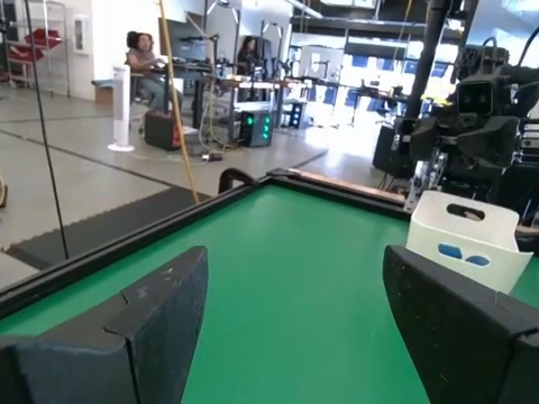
(1) Is the white tray @ <466, 238> within a radius of 90cm around the gripper fingertips? Answer yes or no.
Solution: Yes.
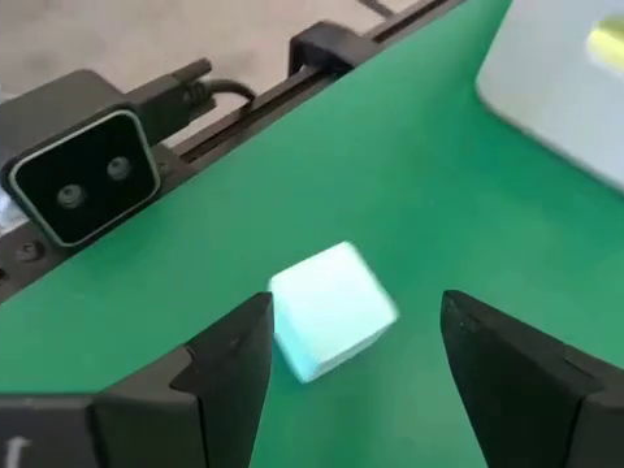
(2) Is the block @ <333, 310> within a radius of 0.81cm around the gripper fingertips? Answer yes or no.
Solution: No.
